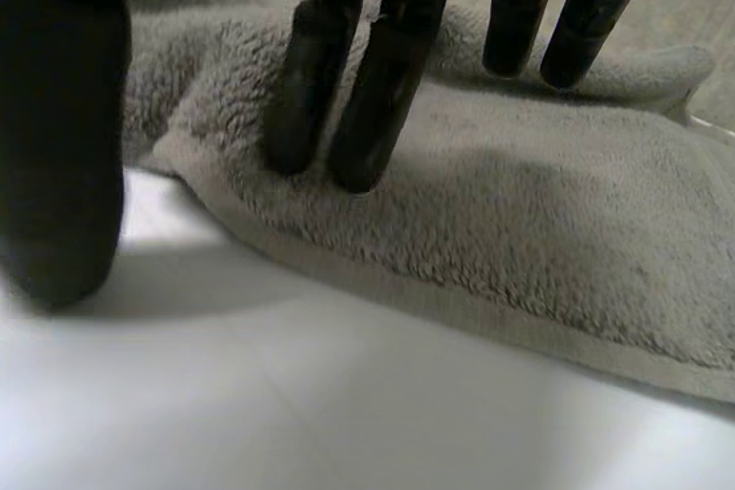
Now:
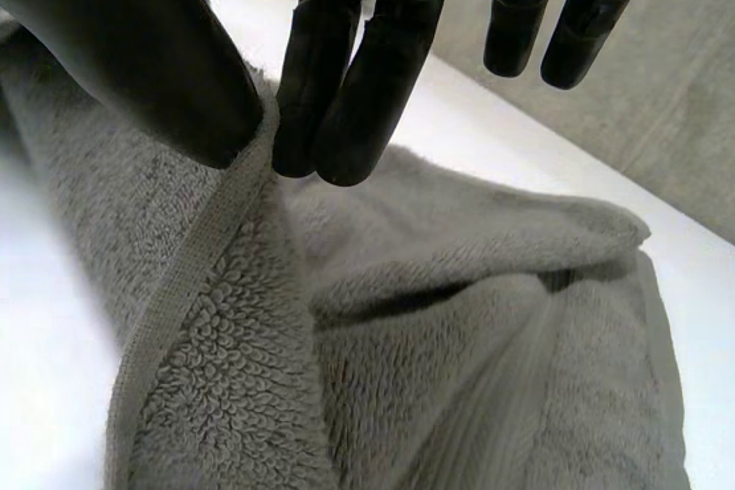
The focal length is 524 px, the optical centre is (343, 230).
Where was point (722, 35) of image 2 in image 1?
out of view
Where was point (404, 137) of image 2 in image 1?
hidden
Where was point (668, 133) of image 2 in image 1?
[733, 49]
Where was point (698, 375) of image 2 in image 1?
out of view
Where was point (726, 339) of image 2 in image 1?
out of view
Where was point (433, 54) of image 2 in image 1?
hidden
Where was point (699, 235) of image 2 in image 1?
out of view
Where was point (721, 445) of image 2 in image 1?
out of view
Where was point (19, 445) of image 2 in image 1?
out of view
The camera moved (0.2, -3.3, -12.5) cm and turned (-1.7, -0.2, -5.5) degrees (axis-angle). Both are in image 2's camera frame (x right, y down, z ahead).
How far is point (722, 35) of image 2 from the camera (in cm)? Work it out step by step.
Match in image 1: out of view, so can't triangulate
Depth by eye ≈ 54.0 cm
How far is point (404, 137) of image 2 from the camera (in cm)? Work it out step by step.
Match in image 1: hidden, so can't triangulate
Depth by eye ≈ 47.3 cm
